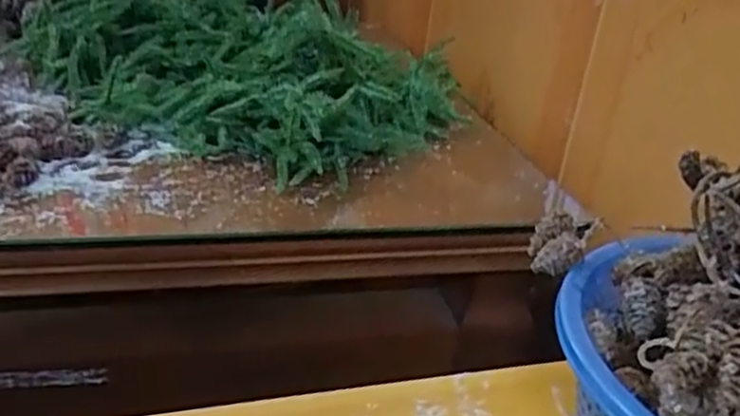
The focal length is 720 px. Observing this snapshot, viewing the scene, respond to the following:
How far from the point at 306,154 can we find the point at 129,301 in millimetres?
236

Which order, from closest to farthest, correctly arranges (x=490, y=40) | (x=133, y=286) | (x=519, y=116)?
(x=133, y=286) < (x=490, y=40) < (x=519, y=116)

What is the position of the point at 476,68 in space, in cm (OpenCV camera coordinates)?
(16.5, -21.5, 111.5)

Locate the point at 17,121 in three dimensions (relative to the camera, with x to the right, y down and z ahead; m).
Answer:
(-0.363, -0.089, 0.742)

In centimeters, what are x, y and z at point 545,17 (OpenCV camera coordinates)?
(26.1, -28.2, 106.9)

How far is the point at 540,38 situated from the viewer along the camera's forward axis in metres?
1.107

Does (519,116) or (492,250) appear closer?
(492,250)

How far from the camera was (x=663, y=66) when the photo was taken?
780mm

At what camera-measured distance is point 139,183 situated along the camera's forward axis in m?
0.677

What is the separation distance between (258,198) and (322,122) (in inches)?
3.89

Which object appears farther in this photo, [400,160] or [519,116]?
[519,116]

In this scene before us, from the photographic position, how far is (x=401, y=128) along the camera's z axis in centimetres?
82.0

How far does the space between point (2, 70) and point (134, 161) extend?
326 mm

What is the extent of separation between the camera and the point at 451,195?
0.793 meters

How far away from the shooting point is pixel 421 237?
2.201ft

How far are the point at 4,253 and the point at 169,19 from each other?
1.419ft

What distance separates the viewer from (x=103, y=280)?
61.7cm

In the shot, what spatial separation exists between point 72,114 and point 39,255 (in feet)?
0.832

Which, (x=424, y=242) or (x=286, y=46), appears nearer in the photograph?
(x=424, y=242)

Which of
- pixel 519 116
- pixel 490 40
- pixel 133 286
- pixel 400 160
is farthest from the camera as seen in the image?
pixel 519 116

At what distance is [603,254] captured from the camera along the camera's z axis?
509 mm

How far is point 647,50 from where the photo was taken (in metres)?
0.765

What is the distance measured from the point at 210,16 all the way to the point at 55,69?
0.635 ft
